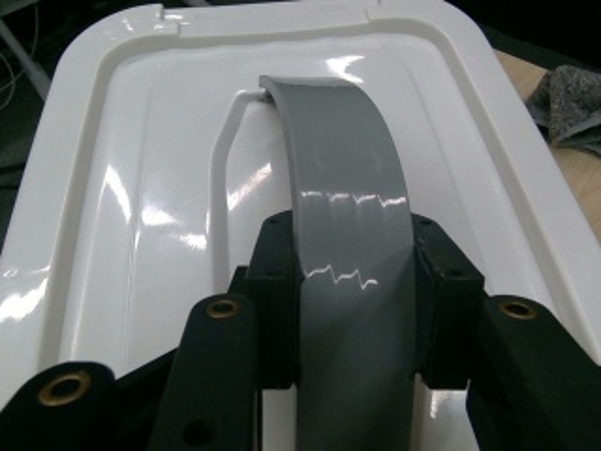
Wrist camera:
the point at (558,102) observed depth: 36 centimeters
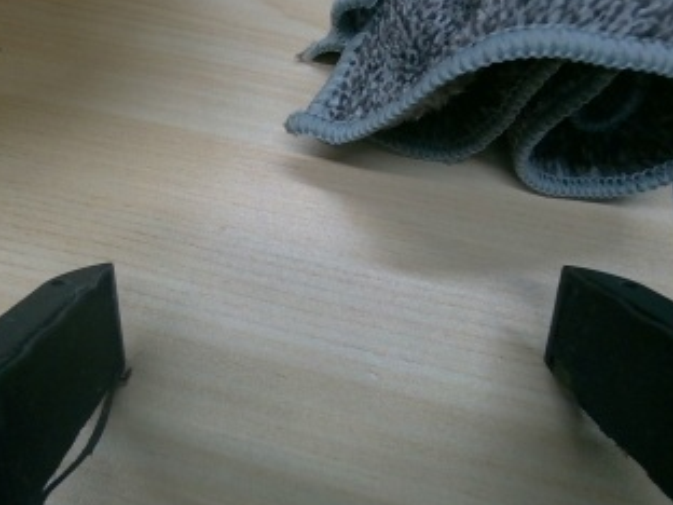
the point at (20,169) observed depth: 11 centimeters
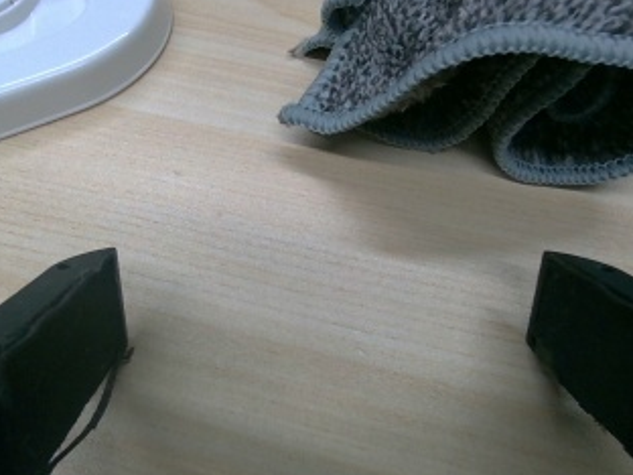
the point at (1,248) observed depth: 10 centimeters
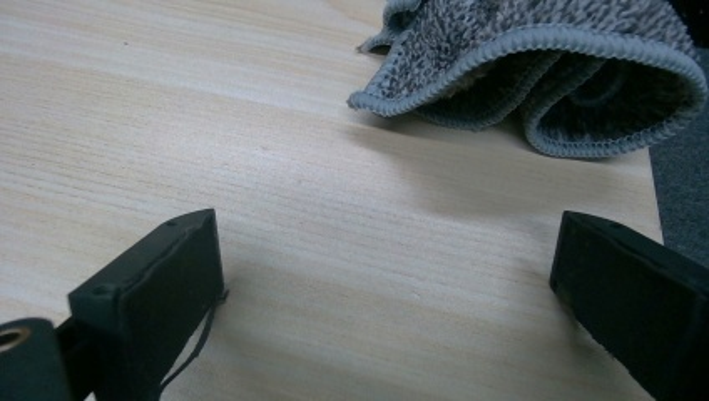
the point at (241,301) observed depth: 10 centimeters
